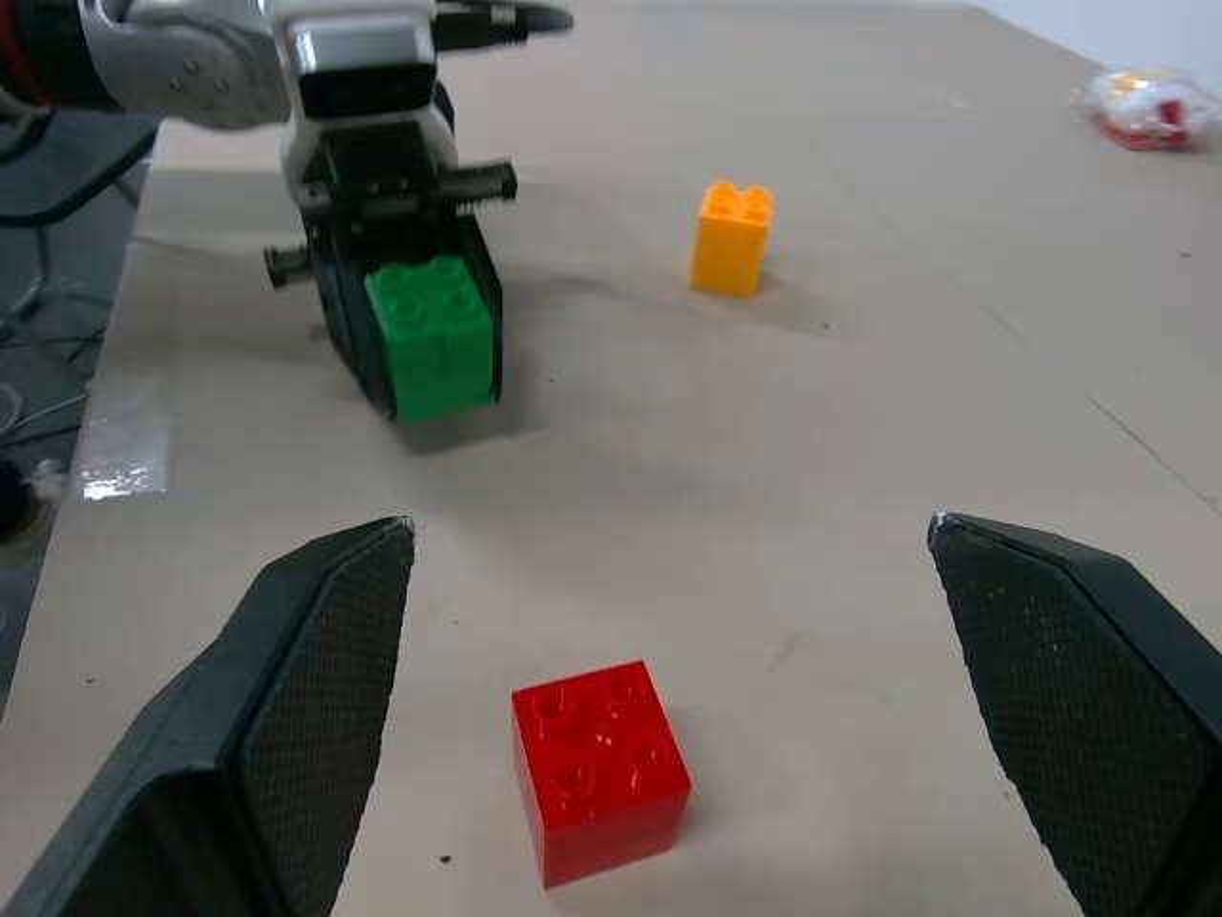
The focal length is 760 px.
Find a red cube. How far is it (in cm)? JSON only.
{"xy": [598, 768], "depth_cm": 14.7}
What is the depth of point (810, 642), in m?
0.21
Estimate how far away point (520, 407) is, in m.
0.27
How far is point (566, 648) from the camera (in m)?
0.20
